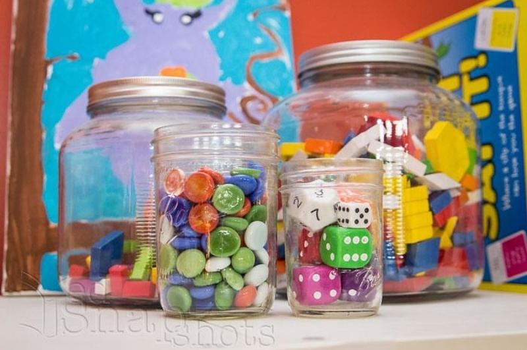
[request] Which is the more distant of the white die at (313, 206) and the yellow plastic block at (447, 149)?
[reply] The yellow plastic block is further away.
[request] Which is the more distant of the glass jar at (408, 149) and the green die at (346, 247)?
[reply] The glass jar is further away.
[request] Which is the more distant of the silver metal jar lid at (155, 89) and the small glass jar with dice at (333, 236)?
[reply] The silver metal jar lid is further away.
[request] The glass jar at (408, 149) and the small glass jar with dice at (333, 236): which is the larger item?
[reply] The glass jar is physically larger.
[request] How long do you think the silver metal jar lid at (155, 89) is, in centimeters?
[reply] My estimate is 10.1 centimeters.
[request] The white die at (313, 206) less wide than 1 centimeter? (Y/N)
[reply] N.
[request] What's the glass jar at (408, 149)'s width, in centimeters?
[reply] Best guess: 14.5 centimeters.
